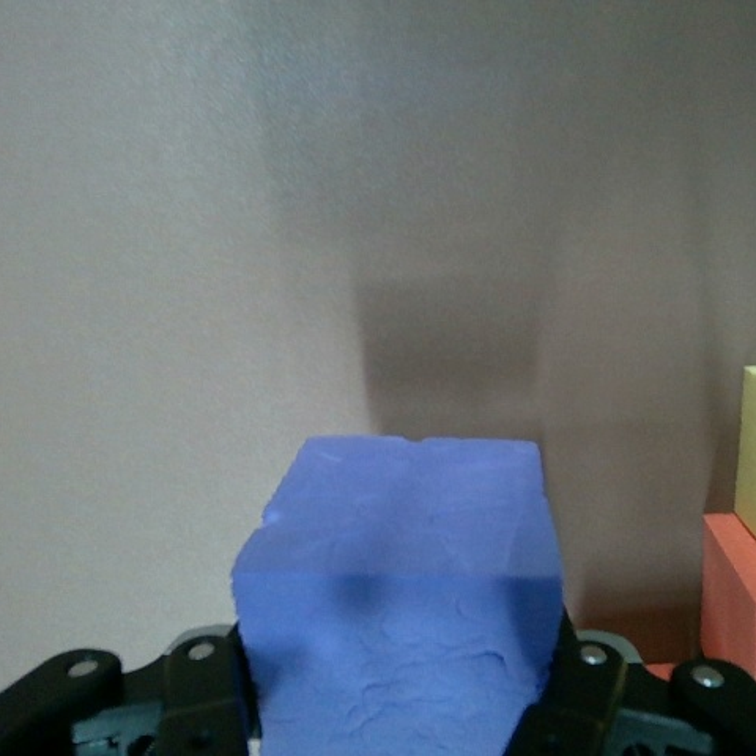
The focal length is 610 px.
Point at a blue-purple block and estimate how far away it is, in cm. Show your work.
Location: (400, 574)
Endpoints: (235, 596), (561, 596)
Size in pixels = 561 - 235 = 326 px
Real size ≈ 5.8 cm
Distance from the camera = focal length × real size / size in pixels = 610 × 5.8 / 326 = 10.9 cm
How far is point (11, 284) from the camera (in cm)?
20.3
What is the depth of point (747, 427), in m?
0.228
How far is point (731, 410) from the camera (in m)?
0.234
